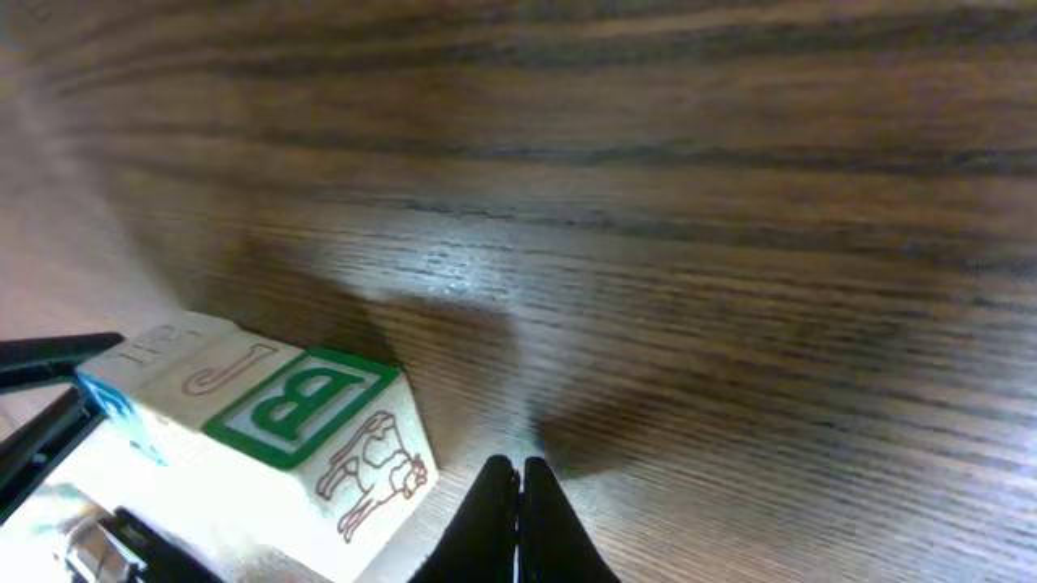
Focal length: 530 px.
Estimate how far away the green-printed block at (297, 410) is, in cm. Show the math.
Real size ≈ 2.8 cm
Edges: (241, 451), (365, 361)
Size in the image = √((365 - 241)² + (451 - 361)²) = 153 px
Distance from the camera = focal length · real size / size in the image = 530 · 2.8 / 153 = 9.7 cm
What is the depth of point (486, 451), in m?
0.106
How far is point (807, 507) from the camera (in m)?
0.071
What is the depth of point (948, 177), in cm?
4.6
